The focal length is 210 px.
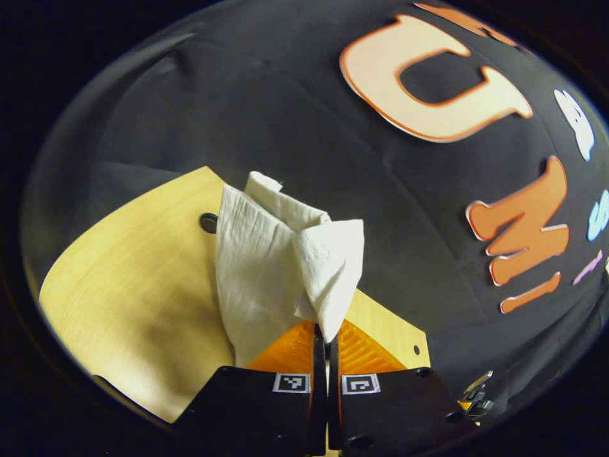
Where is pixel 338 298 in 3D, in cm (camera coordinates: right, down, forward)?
(1.9, 4.6, 10.9)

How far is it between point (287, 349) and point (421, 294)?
576mm

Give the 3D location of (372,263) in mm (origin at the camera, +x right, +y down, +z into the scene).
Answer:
(176, 104, 505)

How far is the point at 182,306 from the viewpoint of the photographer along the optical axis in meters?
0.269

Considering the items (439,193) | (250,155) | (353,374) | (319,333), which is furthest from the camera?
(250,155)

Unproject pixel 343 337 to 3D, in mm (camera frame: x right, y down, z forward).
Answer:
(21, 72, 100)

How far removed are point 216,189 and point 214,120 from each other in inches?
8.11

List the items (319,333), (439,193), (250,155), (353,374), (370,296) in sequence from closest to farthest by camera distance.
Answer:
(353,374) → (319,333) → (439,193) → (250,155) → (370,296)

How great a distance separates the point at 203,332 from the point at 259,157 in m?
0.409

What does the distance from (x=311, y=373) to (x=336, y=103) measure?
1.386ft

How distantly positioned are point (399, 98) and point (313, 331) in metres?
0.395

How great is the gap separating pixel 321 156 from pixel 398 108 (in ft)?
0.617

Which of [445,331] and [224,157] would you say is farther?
[445,331]

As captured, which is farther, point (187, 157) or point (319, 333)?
point (187, 157)

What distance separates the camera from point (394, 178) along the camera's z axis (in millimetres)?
354

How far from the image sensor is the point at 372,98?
278 mm

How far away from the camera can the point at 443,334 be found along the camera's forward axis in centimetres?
61.2

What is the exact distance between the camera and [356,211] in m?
0.433

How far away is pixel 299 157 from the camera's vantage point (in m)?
0.402

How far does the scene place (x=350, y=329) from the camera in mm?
108

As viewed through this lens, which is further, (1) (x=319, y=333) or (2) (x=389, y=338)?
(2) (x=389, y=338)

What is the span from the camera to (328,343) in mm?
96

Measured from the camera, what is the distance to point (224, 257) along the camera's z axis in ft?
0.632
